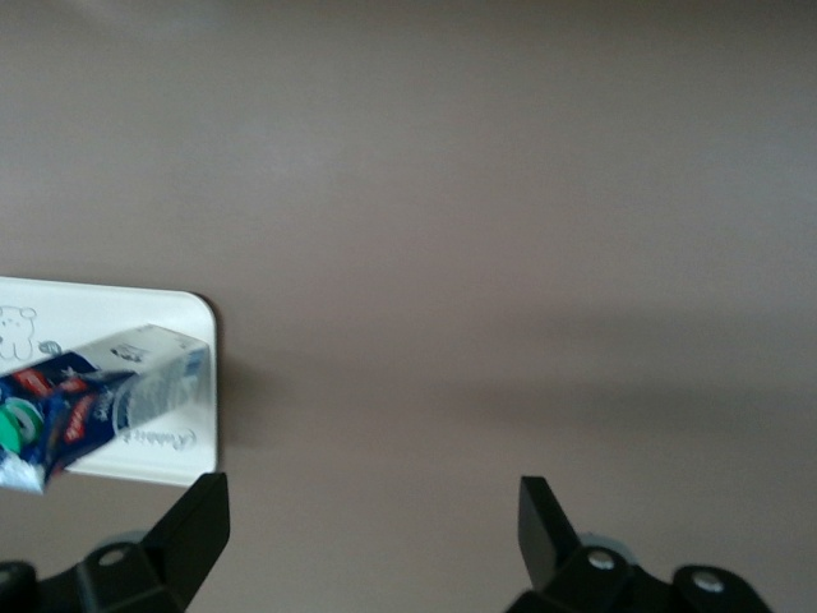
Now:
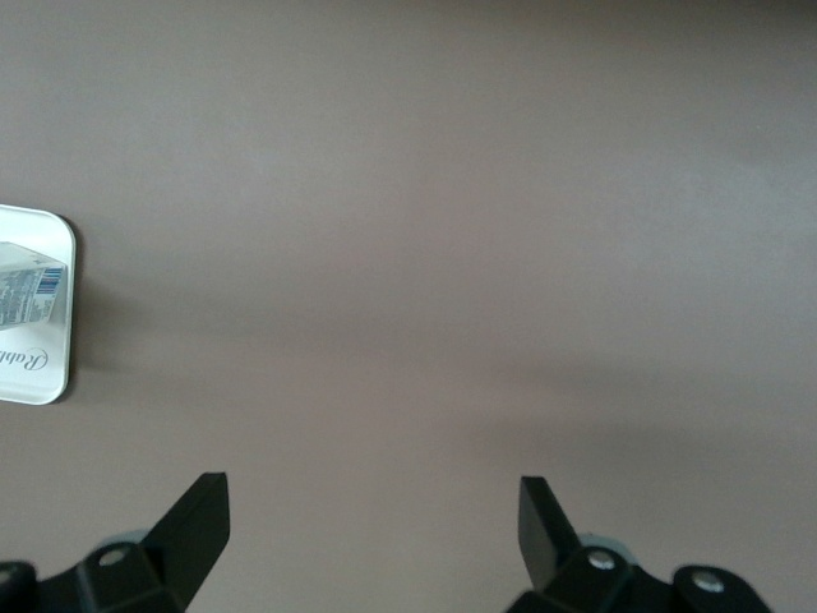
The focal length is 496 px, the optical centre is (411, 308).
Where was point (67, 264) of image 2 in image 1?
[208, 343]
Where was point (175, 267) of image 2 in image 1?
[316, 337]
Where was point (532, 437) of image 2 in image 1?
[723, 498]
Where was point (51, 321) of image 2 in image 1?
[197, 401]
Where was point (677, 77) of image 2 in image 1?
out of view
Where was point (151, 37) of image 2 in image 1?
[275, 99]
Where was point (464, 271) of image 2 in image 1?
[634, 320]
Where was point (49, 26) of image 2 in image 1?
[175, 102]
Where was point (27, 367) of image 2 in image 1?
[176, 447]
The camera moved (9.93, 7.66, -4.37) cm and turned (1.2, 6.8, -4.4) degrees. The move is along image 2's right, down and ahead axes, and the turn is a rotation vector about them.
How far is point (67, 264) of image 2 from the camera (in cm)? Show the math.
In image 1: (208, 343)
Lens distortion: small
Without the rotation = (208, 343) rotated by (-1.2, -6.8, 4.4) degrees = (132, 337)
Shift in y = 337 - 264 = 73 px
Pixels from centre = 337 - 308 = 29 px
Depth = (focal length · move down - pixels from centre · move ahead) / shift = (496 · 7.66 - 29 · (-4.37)) / 73 = (3799.36 - (-126.73)) / 73 = 3926.09 / 73 = 53.8 cm
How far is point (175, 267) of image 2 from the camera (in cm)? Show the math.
In image 1: (316, 337)
Lens distortion: small
Without the rotation = (316, 337) rotated by (-1.2, -6.8, 4.4) degrees = (251, 339)
Shift in x = 251 - 175 = 76 px
Pixels from centre = 251 - 411 = -160 px
Depth = (focal length · move right - pixels from centre · move ahead) / shift = (496 · 9.93 - (-160) · (-4.37)) / 76 = (4925.28 - 699.2) / 76 = 4226.08 / 76 = 55.6 cm
